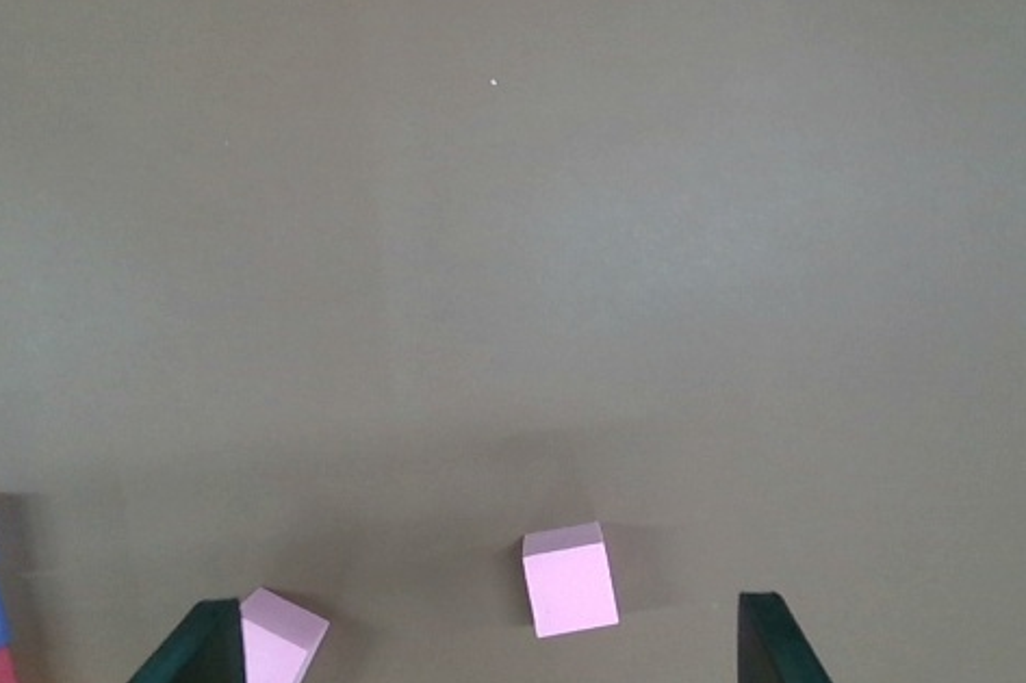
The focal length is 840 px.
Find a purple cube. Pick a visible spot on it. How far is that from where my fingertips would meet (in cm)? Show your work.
Where the fingertips would meet: pixel (492, 610), depth ≈ 16.4 cm
Purple cube: pixel (565, 560), depth ≈ 60.6 cm
Forward = object depth - fingertip depth = 60.6 - 16.4 = 44.2 cm
Right of the fingertips ≈ 2.3 cm
Down from the fingertips ≈ 12.5 cm
Total distance = √(forward² + right² + down²) = √(44.2² + 2.3² + 12.5²) = 46.0 cm
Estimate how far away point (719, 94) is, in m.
0.67
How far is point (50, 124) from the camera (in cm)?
67.8
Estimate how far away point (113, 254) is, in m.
0.68
